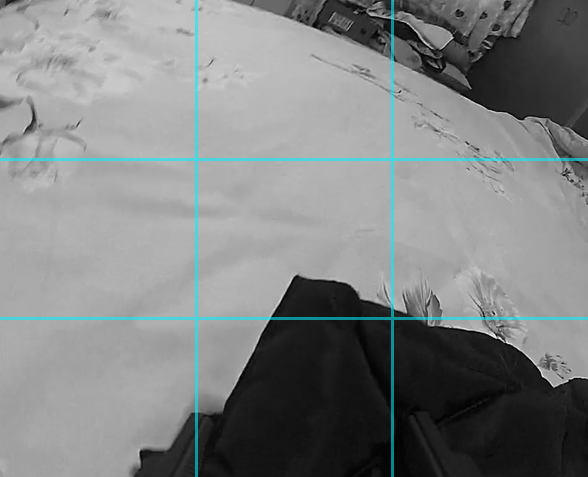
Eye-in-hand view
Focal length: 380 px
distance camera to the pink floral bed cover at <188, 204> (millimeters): 265
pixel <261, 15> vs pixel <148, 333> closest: pixel <148, 333>
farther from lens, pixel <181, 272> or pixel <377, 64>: pixel <377, 64>
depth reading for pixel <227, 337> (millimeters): 210
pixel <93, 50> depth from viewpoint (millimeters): 359
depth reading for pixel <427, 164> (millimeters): 510
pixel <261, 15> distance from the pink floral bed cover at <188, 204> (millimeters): 738
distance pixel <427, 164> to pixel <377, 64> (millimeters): 459
